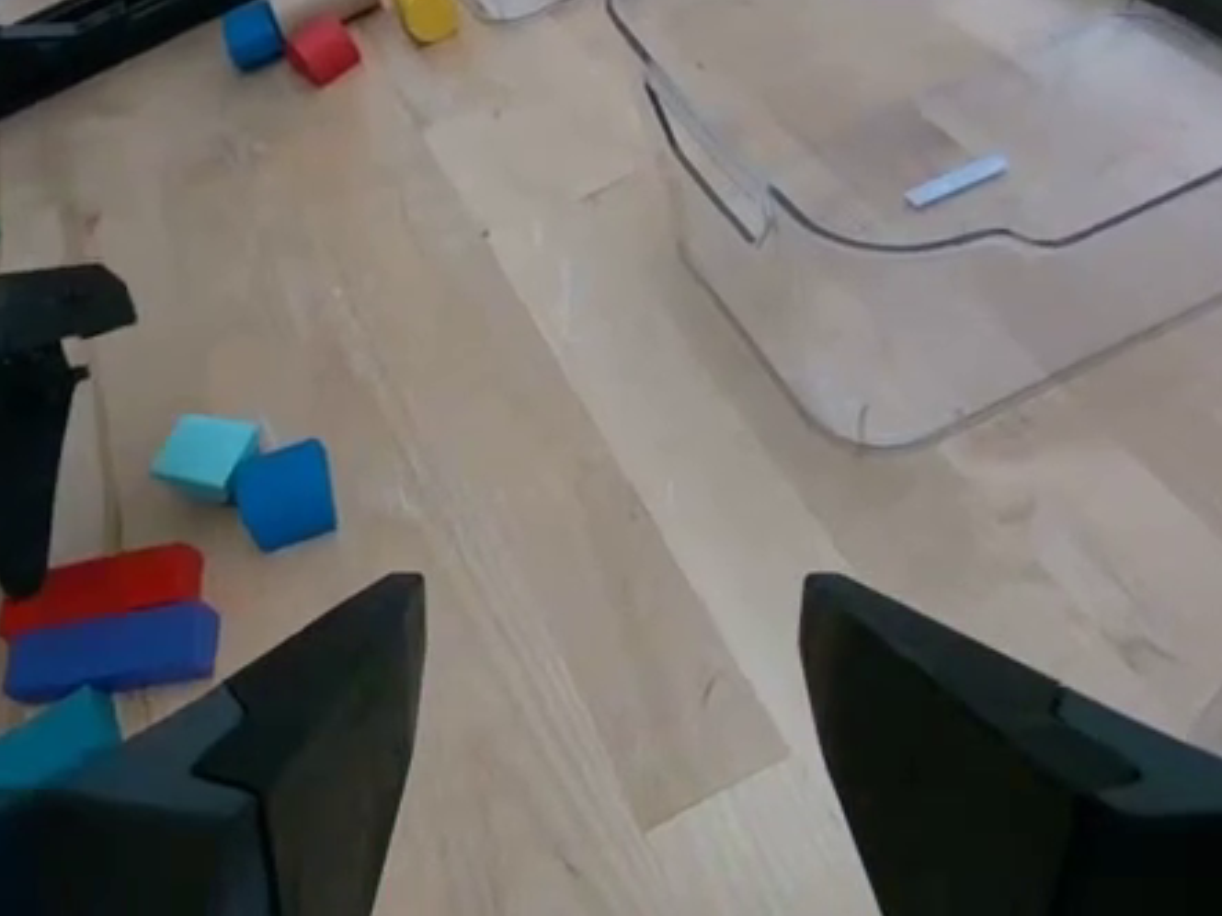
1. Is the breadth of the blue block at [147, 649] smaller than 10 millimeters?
no
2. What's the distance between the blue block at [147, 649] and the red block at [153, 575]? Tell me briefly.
That's roughly 29 millimeters.
